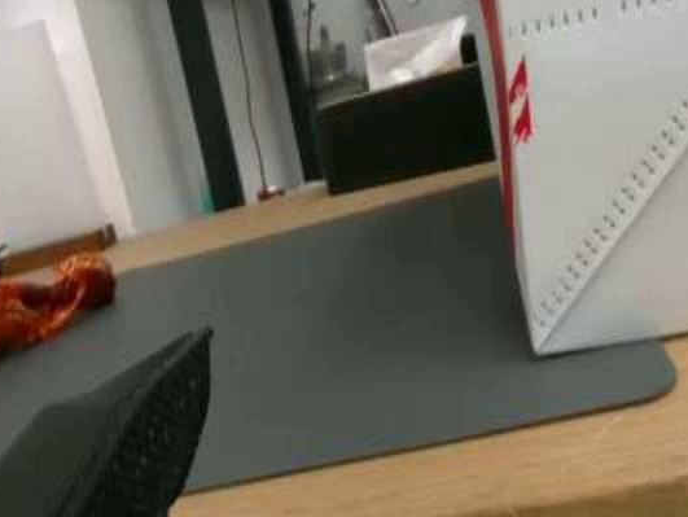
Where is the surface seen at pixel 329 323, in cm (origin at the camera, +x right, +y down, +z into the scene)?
(-0.7, 2.8, 35.6)

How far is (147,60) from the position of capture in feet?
3.39

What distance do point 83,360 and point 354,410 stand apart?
0.25 metres

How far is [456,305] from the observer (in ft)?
1.06

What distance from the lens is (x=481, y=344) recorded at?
27.2 cm

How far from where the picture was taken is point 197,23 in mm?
1008

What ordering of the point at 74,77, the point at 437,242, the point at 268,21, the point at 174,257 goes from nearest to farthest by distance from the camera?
the point at 437,242 < the point at 174,257 < the point at 74,77 < the point at 268,21

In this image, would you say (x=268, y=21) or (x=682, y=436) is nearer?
(x=682, y=436)

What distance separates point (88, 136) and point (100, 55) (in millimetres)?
93

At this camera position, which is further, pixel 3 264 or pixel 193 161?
pixel 193 161

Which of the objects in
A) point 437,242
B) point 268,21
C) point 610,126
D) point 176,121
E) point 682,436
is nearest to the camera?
point 682,436

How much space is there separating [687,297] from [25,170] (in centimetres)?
89.6

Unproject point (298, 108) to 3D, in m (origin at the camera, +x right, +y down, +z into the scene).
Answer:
(-0.100, -0.263, 1.532)

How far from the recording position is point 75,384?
0.39 meters

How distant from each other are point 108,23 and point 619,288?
890 millimetres

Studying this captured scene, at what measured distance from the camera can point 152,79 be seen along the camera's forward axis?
1.04 metres

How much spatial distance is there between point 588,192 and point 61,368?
0.35 metres

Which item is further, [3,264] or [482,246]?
[3,264]

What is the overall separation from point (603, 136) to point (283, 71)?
4.410 ft

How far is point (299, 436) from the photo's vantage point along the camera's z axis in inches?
9.81

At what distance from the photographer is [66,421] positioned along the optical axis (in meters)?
0.09

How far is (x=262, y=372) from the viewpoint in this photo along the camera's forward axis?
31.9cm

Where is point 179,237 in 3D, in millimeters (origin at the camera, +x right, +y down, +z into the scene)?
(-194, -17, 789)
